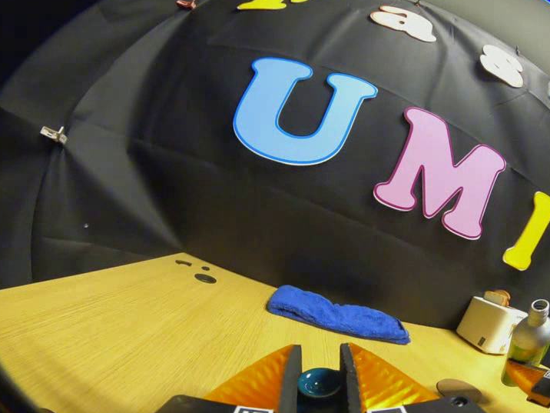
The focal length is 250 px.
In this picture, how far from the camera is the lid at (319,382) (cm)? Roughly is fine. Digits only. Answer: 9
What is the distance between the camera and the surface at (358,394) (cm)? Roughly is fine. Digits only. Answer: 6
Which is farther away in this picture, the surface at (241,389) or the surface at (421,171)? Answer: surface at (421,171)
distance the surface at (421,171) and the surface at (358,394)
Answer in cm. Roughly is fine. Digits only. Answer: 68
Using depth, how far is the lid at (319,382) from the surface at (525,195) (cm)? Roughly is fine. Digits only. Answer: 94
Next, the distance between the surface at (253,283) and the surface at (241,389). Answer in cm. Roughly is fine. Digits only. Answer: 62
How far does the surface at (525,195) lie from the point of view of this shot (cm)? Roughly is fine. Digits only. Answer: 52
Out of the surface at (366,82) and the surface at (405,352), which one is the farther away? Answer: surface at (366,82)
